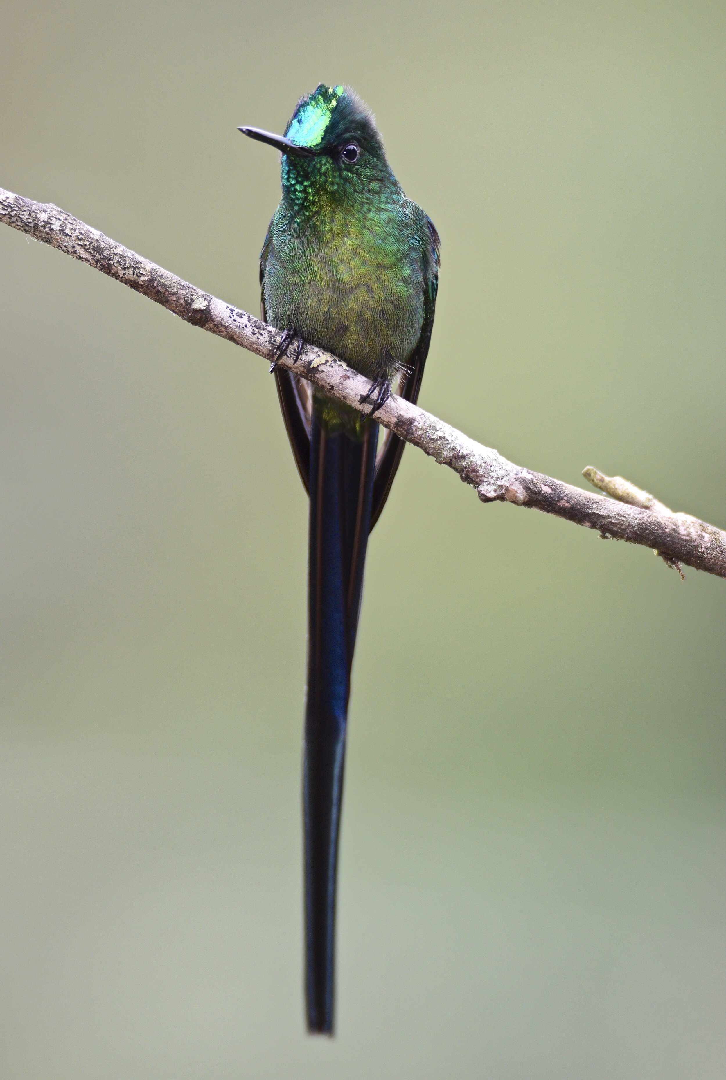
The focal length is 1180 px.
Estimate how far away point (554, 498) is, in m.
0.185
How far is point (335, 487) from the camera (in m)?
0.225
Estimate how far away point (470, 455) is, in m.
0.188
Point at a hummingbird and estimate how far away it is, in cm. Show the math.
Position in the image: (343, 452)
Edges: (323, 1029), (349, 90)
Span in the image = √((349 − 323)² + (1029 − 90)²) = 939 px
Physical span ≈ 17.3 cm
Distance = focal length × physical span ÷ span in the image = 1180 × 17.3 ÷ 939 = 21.7 cm
